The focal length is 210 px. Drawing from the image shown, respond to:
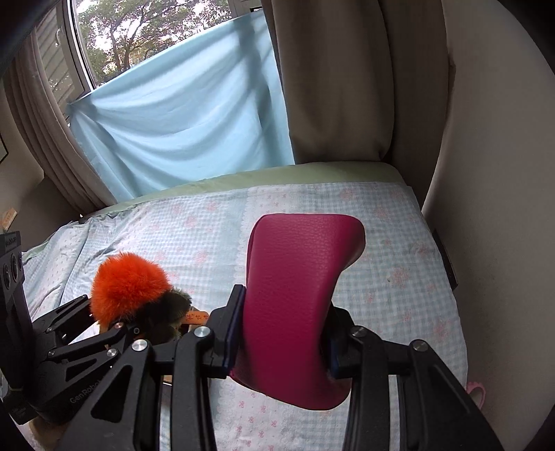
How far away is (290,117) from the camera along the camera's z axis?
2.141 feet

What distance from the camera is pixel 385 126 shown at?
1.880ft

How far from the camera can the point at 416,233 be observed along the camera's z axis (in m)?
0.488

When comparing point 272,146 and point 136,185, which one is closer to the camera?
point 272,146

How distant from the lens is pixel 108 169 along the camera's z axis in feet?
3.267

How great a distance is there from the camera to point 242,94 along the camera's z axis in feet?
2.421

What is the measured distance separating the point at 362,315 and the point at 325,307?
15.17 inches

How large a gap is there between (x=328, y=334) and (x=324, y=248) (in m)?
0.037

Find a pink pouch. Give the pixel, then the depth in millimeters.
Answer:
[298,295], 87 millimeters

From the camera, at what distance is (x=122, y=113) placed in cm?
73.7

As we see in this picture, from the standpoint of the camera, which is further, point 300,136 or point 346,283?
point 300,136

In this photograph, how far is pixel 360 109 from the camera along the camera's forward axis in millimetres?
542

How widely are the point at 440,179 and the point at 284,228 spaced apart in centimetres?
80.3

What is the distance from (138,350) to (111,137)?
4.373ft

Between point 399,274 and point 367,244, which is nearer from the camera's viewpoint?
point 399,274

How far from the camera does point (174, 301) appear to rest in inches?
5.52

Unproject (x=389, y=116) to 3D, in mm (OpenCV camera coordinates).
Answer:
(368, -399, 548)

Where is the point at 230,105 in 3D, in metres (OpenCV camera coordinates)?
(-0.205, -0.575, 0.778)
